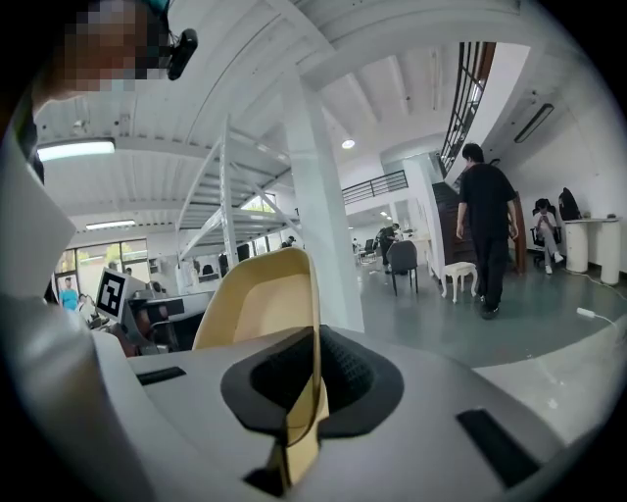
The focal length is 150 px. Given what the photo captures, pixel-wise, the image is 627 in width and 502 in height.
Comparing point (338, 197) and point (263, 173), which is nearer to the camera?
point (338, 197)

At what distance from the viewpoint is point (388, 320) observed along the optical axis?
159.7 centimetres

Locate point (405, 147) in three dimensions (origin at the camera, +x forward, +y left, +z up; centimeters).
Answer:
(492.5, -377.0, 441.5)

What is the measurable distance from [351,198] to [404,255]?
5171 mm

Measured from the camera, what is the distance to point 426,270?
3050 mm

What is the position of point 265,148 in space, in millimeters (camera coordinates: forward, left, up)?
(841, 330, 688)

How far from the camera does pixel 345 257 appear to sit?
0.893m

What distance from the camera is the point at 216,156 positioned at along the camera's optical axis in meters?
0.689

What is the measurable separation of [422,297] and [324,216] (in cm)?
205.1

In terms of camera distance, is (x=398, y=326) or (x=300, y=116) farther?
(x=398, y=326)

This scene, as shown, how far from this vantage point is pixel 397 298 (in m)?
2.116

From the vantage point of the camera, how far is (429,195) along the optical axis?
1932 millimetres

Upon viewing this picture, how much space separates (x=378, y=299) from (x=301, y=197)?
6.970 feet

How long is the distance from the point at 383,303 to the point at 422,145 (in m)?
6.631

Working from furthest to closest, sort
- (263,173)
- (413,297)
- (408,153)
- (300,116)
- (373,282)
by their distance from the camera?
(408,153) > (373,282) > (413,297) > (263,173) > (300,116)

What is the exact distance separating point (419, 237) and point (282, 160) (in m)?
3.040

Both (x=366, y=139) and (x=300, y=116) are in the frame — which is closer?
(x=300, y=116)

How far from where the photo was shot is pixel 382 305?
2039mm

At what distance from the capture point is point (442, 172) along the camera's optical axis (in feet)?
13.835

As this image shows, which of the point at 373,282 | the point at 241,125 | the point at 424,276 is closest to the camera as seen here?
the point at 241,125

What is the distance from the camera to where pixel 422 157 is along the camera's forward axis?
4.859 m

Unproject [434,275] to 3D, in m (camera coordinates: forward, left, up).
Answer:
(2.551, -2.438, -0.469)

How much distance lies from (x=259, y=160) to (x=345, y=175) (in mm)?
6449
